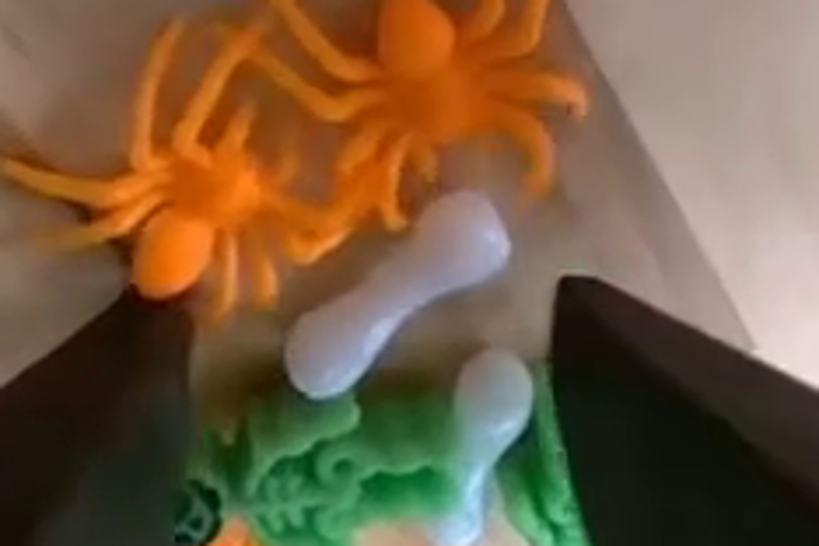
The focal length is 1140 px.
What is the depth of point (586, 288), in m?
0.10
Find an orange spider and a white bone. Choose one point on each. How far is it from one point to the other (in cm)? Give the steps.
Orange spider: pixel (442, 89), depth: about 9.7 cm
White bone: pixel (449, 253), depth: about 10.4 cm
Offset in the image plane: about 1.5 cm
Depth offset = 10.4 - 9.7 = 0.7 cm
Distance = sqrt(offset in the image plane^2 + depth offset^2) = sqrt(1.5^2 + 0.7^2) = 1.7 cm
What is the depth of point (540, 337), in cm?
11.7
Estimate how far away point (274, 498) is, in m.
0.11
